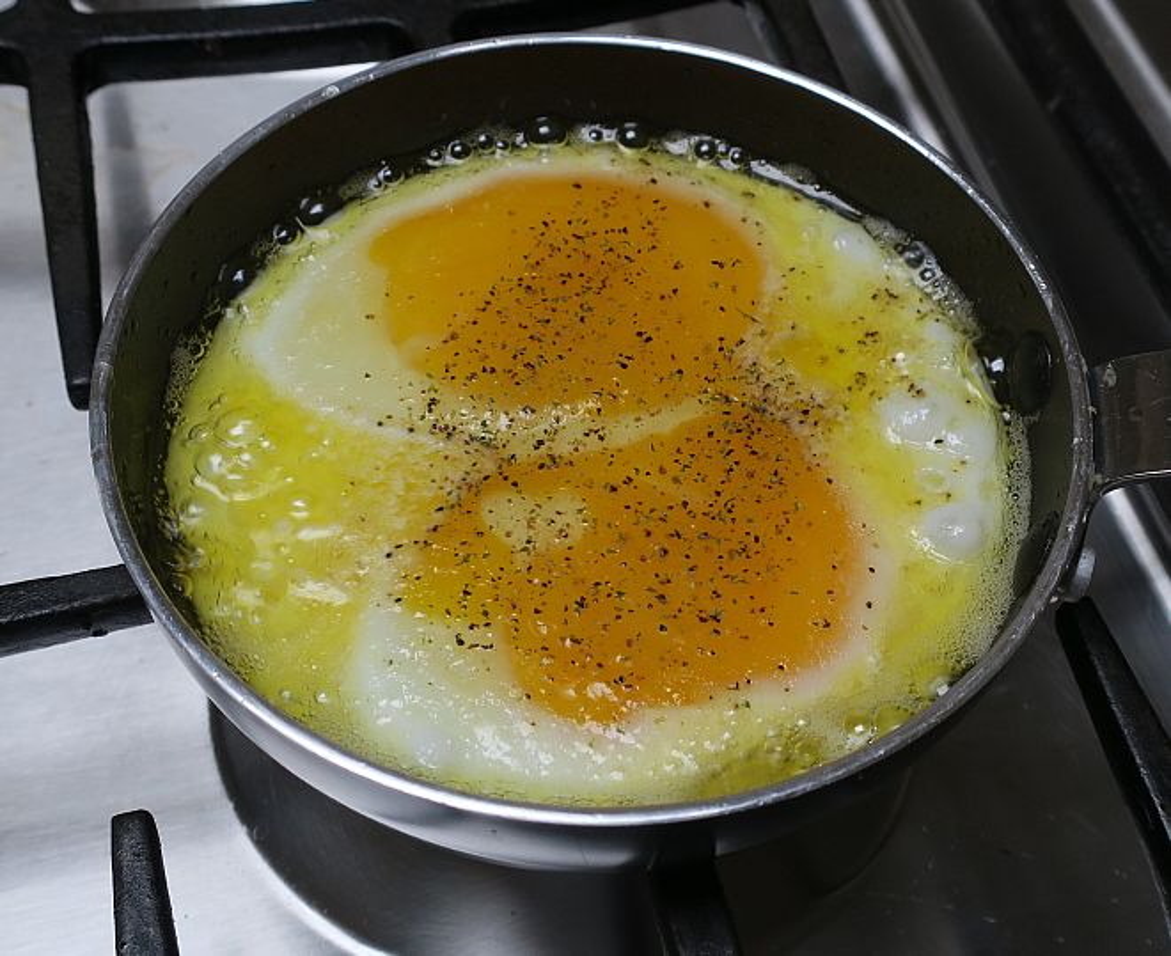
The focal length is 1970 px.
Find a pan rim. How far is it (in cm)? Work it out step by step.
Location: (517, 807)
Edge pixels: (98, 481), (1084, 502)
Size in the image = √((1084 − 98)² + (502 − 481)²) = 986 px
Real size ≈ 11.4 cm
Depth = focal length × real size ÷ size in the image = 1970 × 11.4 ÷ 986 = 22.8 cm
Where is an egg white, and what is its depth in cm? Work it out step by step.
Location: (472, 696)
Edge pixels: (174, 518), (1026, 497)
Size in the image = √((1026 − 174)² + (518 − 497)²) = 852 px
Real size ≈ 11.8 cm
Depth = focal length × real size ÷ size in the image = 1970 × 11.8 ÷ 852 = 27.3 cm
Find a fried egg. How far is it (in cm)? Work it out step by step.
Location: (591, 476)
Edge pixels: (165, 469), (1024, 497)
Size in the image = √((1024 − 165)² + (497 − 469)²) = 859 px
Real size ≈ 12.0 cm
Depth = focal length × real size ÷ size in the image = 1970 × 12.0 ÷ 859 = 27.5 cm
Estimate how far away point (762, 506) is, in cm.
27.2
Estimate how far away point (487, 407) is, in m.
0.282
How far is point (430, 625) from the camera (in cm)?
26.0
